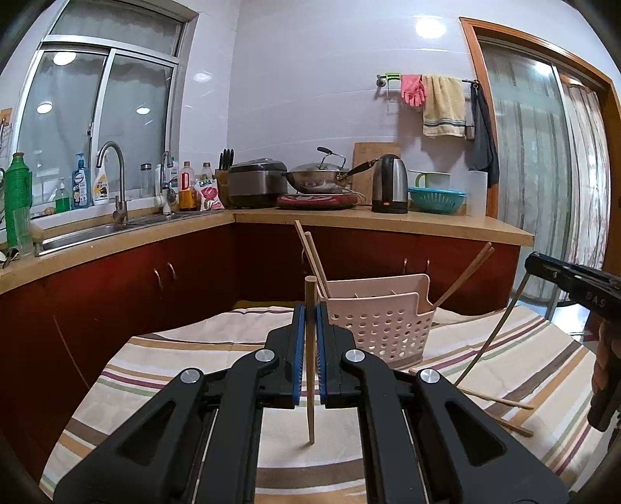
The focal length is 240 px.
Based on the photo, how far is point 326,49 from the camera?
1.127 metres

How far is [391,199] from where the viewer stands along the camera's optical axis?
846 mm

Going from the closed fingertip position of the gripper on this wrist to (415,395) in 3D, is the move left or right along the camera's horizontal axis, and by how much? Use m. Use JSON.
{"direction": "right", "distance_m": 0.033}

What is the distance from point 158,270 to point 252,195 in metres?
0.571

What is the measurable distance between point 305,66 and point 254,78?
1.361ft

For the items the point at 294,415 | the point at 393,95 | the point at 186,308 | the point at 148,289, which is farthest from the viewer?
the point at 393,95

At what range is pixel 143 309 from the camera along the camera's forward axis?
58.3 centimetres

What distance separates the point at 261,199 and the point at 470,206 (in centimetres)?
97.7

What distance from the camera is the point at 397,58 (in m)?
0.989

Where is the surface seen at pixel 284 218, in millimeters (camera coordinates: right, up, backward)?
(-99, 116, -870)

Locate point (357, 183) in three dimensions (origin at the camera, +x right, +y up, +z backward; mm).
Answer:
(245, 356, -1220)

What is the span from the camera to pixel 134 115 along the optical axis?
1.010 m

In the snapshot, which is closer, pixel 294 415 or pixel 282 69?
pixel 294 415

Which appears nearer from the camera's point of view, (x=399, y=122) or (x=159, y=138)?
(x=399, y=122)

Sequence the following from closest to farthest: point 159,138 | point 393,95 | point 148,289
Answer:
point 148,289 < point 393,95 < point 159,138

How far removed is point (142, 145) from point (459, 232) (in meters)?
1.694

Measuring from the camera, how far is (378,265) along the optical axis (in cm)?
76.8

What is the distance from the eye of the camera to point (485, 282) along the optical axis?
630 millimetres

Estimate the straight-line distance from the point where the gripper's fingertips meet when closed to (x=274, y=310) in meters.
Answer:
0.472

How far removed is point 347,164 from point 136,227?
1098 mm

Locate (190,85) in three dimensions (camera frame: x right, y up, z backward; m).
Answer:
(-0.794, 1.086, -1.154)

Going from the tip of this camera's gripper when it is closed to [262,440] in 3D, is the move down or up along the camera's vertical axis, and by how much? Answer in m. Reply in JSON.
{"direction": "down", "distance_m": 0.197}

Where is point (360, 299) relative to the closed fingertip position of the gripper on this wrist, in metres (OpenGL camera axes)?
(0.063, -0.028, -0.165)

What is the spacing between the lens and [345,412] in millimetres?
267

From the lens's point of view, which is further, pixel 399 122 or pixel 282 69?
pixel 282 69

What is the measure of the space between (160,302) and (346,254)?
0.641 meters

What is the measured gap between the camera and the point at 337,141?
4.187 feet
